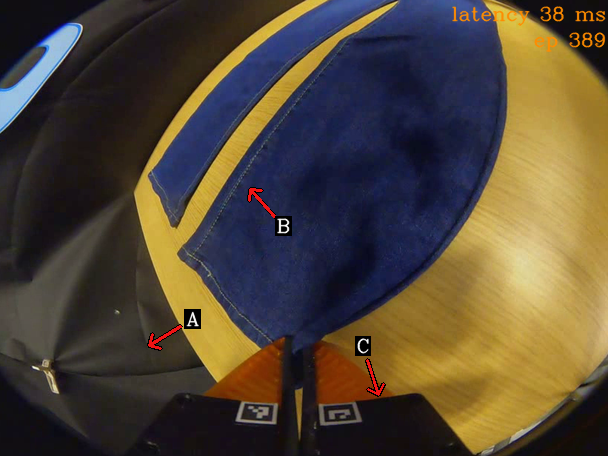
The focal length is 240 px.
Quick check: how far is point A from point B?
About 48.3 centimeters.
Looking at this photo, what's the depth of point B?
About 18.5 centimeters.
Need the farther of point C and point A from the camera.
Point A.
